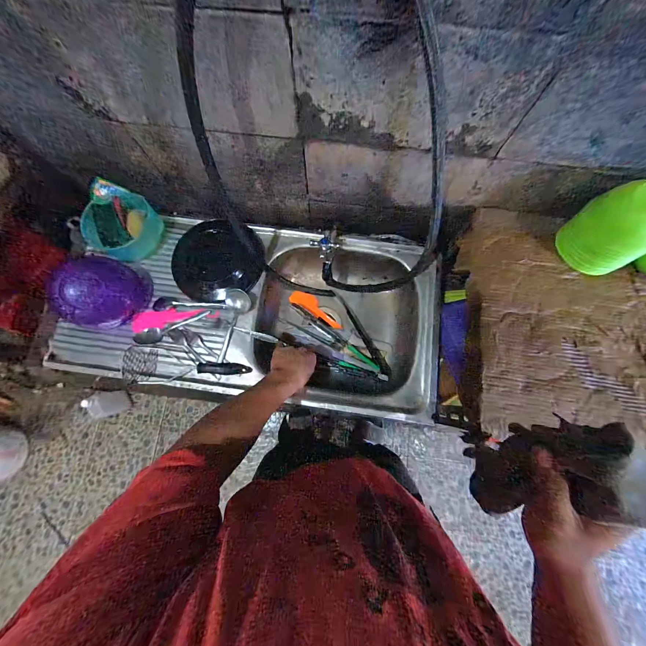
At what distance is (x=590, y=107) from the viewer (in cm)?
34.0

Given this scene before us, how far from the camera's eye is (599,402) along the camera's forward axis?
0.422m

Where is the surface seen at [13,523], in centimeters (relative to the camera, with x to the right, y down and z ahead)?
(-136.3, 88.3, 121.2)

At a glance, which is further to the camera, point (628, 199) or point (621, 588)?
point (621, 588)

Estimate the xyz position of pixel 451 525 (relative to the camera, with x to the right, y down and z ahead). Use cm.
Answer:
(56.7, 89.5, 121.7)

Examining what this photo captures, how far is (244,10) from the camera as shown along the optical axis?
30.0cm

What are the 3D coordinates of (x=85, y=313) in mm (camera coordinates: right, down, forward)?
(-502, -21, 582)

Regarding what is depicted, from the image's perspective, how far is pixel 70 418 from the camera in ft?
4.080

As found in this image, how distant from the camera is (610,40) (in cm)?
27.8

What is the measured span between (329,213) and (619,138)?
0.452m

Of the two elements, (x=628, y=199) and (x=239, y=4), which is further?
(x=628, y=199)

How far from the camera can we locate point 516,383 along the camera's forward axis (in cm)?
43.1

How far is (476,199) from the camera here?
20.12 inches

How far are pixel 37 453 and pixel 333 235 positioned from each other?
1648 millimetres

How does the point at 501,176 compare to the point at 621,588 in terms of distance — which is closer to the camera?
the point at 501,176

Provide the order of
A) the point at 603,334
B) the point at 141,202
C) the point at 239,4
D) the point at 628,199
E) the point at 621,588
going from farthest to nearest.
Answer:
the point at 621,588 → the point at 141,202 → the point at 603,334 → the point at 628,199 → the point at 239,4

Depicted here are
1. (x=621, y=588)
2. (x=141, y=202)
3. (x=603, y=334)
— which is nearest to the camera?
(x=603, y=334)

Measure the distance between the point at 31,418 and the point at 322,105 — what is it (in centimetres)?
174.1

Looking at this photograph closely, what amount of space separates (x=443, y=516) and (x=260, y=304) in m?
1.272

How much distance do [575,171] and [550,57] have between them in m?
0.206

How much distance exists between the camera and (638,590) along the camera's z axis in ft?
3.720

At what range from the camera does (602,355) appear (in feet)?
1.452

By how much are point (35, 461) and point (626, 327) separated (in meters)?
2.044
